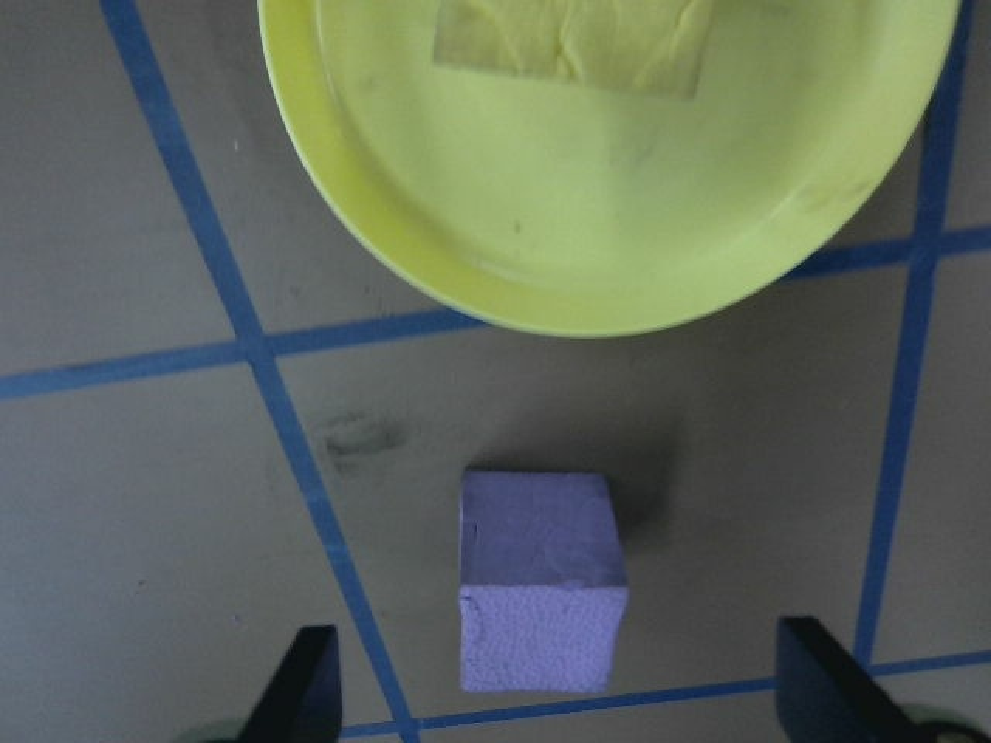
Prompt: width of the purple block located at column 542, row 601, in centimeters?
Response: I'd say 5.6 centimeters.

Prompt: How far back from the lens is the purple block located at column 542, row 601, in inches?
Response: The camera is 9.5 inches from the purple block located at column 542, row 601.

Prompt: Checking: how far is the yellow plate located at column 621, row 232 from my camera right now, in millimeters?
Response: Around 236 millimeters.

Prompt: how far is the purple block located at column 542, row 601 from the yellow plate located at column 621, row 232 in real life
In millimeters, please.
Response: That's roughly 126 millimeters.

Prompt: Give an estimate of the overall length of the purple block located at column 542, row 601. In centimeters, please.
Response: My estimate is 8.2 centimeters.

